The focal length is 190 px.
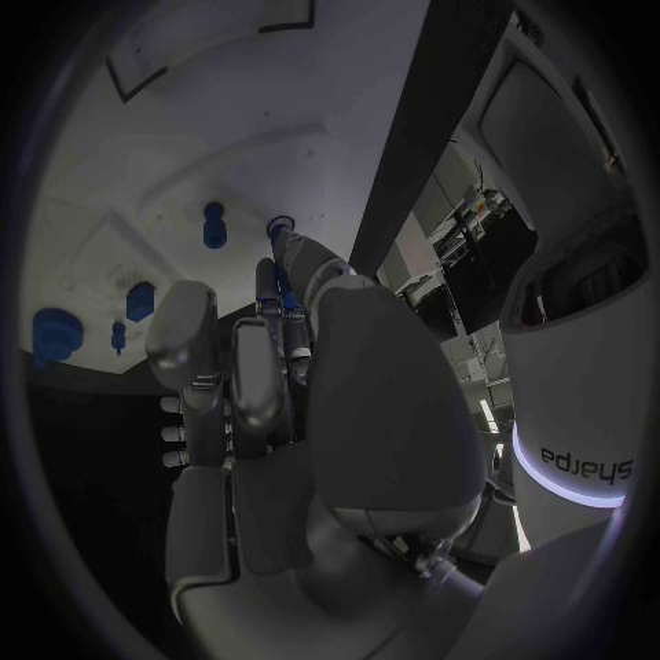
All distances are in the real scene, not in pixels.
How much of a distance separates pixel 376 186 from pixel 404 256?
132.2 centimetres

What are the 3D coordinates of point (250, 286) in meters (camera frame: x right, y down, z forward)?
(-0.079, -0.036, 0.185)

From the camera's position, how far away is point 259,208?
0.11 meters

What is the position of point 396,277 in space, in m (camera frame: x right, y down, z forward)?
(0.567, -0.334, 1.385)

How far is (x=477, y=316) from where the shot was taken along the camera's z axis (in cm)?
84.3

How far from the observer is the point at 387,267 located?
1.42 m

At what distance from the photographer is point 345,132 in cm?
8.8

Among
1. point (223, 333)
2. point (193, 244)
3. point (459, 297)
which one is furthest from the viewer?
point (459, 297)

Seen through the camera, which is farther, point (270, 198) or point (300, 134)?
point (270, 198)

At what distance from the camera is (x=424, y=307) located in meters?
1.49

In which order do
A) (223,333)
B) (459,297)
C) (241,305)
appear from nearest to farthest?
1. (241,305)
2. (223,333)
3. (459,297)

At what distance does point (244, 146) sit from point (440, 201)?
103.6 cm

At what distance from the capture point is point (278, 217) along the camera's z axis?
120 mm

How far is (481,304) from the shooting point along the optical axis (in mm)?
800

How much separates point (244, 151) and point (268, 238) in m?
0.07

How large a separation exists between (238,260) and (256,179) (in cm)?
6.6

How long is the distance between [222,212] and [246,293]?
0.11 meters

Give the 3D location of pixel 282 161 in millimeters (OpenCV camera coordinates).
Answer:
(-24, -75, 85)

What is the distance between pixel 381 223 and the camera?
0.649ft

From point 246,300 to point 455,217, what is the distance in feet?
3.43

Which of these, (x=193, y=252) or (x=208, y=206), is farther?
(x=193, y=252)

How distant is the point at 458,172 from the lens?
605 millimetres

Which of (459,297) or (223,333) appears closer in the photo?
(223,333)
